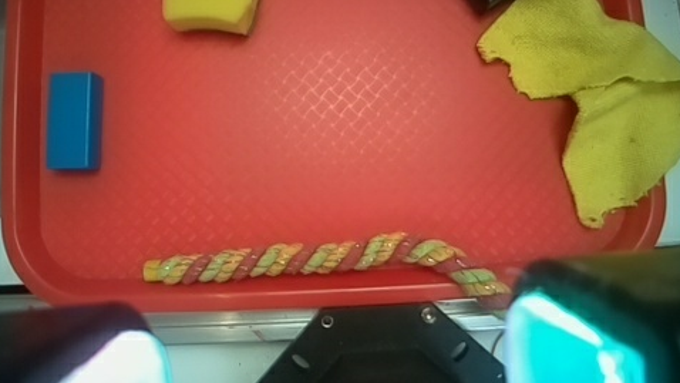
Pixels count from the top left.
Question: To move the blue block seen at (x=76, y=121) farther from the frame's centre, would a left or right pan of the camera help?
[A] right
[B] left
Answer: [A] right

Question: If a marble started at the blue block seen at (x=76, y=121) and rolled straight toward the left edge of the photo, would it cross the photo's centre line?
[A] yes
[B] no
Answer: [B] no

